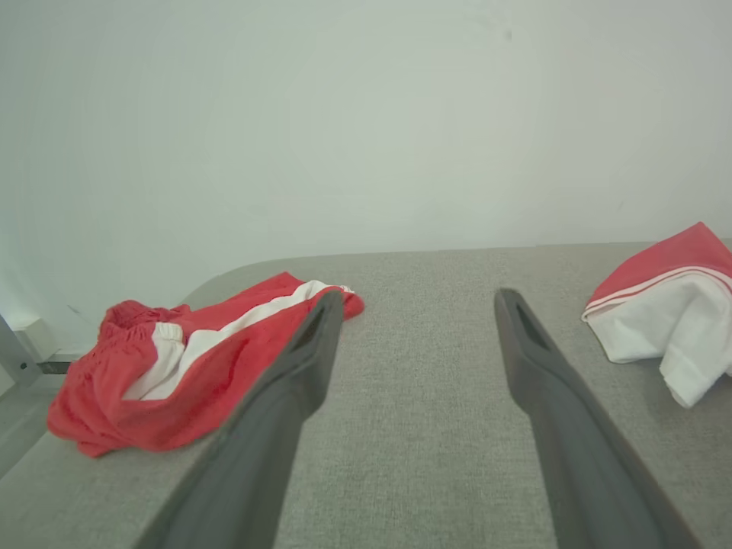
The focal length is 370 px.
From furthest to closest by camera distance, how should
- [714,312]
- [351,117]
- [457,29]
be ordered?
[351,117] → [457,29] → [714,312]

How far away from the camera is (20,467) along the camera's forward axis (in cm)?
28.1

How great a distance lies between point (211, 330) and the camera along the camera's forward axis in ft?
0.984

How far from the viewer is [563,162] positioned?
0.550m

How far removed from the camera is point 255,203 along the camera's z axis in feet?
2.184

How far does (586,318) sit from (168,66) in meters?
0.665

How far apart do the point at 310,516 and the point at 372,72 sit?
0.552 metres

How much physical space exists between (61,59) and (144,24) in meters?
0.157

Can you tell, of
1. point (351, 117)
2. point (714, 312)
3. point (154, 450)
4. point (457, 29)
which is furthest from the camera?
point (351, 117)

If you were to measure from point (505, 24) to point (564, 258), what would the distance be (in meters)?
0.341

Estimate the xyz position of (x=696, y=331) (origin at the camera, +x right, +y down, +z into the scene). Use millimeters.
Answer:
(198, 34, 195)

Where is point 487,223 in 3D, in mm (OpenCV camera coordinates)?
(205, -87, 610)

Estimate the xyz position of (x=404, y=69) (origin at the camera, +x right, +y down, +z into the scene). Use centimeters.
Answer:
(5.6, -29.4, 54.1)

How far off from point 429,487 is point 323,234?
51.7cm

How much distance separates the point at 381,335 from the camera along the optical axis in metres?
0.320

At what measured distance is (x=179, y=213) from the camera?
0.697 m

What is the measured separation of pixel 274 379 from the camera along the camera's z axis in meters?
0.080

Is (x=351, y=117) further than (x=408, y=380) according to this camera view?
Yes

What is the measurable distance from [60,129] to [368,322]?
0.667 m

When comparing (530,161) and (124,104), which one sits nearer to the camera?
(530,161)

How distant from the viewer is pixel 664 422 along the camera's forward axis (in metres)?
0.198

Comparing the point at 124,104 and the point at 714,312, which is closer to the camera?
the point at 714,312

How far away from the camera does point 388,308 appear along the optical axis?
35.7 cm
